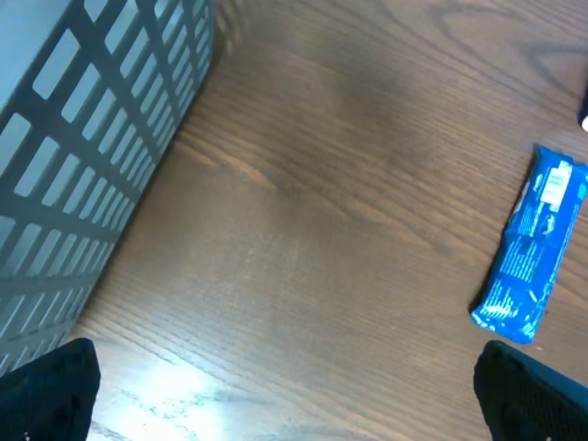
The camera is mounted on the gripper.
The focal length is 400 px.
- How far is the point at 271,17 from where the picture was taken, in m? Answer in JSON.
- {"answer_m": 0.415}
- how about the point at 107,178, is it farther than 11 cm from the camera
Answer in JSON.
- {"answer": true}
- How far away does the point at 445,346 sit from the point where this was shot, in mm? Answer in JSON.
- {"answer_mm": 378}
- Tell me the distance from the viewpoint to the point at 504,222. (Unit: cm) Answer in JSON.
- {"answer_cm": 40.4}
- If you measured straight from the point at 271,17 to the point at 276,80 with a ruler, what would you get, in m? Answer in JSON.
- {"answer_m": 0.071}
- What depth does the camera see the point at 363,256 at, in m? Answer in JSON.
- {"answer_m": 0.384}
